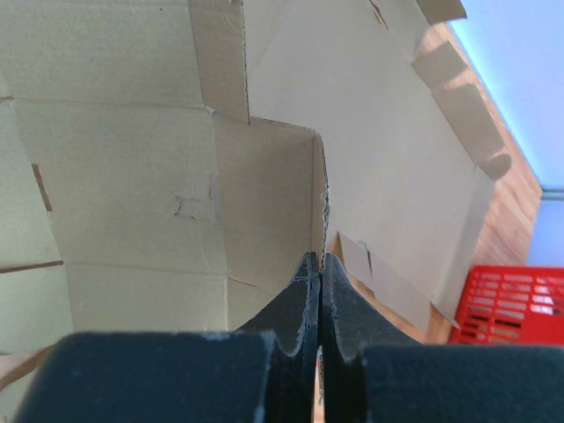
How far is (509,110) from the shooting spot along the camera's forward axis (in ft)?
2.308

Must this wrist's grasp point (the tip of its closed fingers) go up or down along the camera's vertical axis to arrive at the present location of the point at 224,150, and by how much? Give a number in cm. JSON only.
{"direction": "up", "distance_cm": 5.1}

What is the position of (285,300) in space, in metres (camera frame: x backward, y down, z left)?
(-0.095, 0.022, -0.001)

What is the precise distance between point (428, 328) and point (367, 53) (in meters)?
0.406

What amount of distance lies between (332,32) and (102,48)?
0.936 feet

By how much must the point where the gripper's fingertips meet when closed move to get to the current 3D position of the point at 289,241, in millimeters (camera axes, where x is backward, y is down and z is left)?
(-53, -3, 11)

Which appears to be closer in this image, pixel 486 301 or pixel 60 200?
pixel 60 200

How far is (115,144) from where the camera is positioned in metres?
0.218

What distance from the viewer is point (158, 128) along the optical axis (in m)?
0.209

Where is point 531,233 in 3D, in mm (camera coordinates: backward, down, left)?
(-820, 50, -578)

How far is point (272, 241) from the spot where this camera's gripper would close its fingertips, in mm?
62

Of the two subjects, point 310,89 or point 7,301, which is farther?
point 310,89

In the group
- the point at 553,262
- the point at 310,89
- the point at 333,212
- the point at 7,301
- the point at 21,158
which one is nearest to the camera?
the point at 21,158

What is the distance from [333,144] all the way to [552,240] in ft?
2.431

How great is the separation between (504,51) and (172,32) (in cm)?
60.7

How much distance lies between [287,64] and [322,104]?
5.6 centimetres

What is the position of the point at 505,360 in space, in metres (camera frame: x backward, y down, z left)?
(-0.030, 0.013, -0.019)

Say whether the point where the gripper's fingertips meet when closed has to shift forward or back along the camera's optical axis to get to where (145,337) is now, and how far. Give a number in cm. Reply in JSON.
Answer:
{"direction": "back", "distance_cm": 11.4}

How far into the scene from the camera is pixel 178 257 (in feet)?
0.790

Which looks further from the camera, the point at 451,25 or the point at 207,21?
the point at 451,25

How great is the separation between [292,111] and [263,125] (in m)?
0.207

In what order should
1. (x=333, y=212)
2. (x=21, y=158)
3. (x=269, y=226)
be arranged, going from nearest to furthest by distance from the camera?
(x=269, y=226) → (x=21, y=158) → (x=333, y=212)

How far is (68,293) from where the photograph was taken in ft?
0.873

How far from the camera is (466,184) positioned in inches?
24.07

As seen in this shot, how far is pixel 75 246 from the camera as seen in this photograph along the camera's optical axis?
10.02 inches

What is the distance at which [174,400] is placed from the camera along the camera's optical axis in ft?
0.101

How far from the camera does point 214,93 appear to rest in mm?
193
